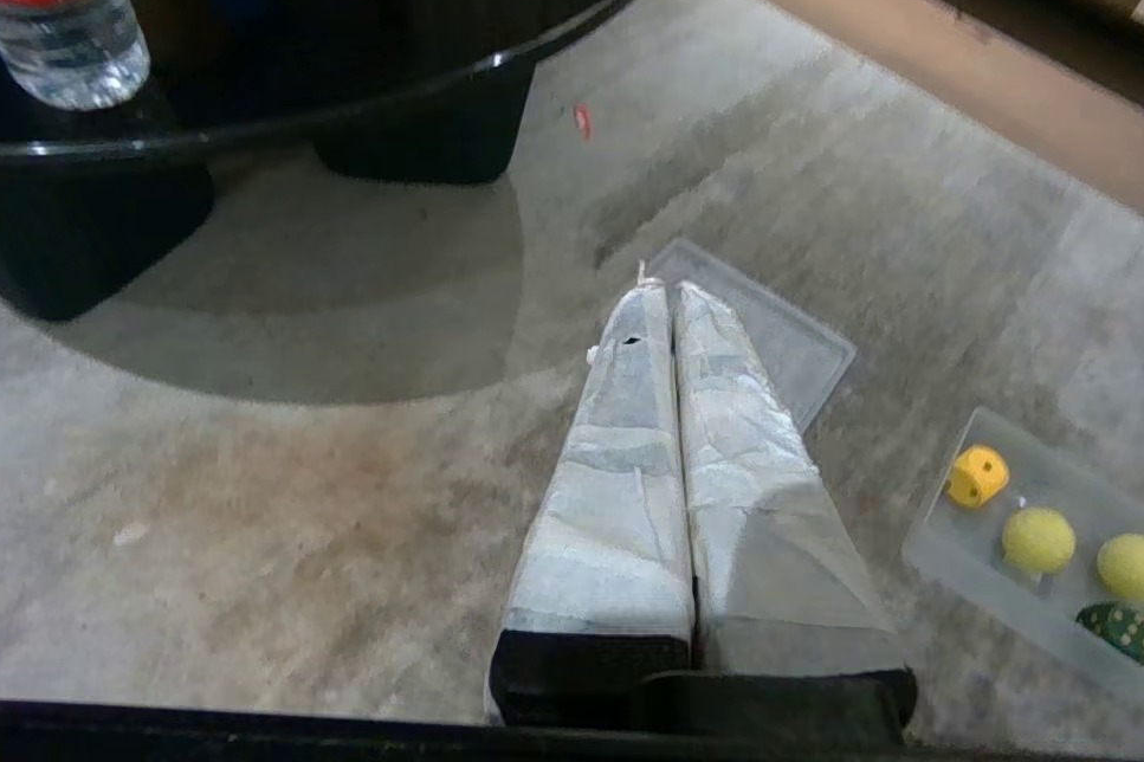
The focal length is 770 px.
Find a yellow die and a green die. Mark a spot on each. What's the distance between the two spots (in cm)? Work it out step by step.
Yellow die: at (981, 473), depth ≈ 81.8 cm
Green die: at (1112, 621), depth ≈ 74.4 cm
Difference across the image ≈ 16.2 cm
Depth difference = 81.8 - 74.4 = 7.4 cm
Total distance = √(difference across the image² + depth difference²) = √(16.2² + 7.4²) = 17.8 cm
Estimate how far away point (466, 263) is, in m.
0.957
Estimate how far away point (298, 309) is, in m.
0.883
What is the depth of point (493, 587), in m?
0.731
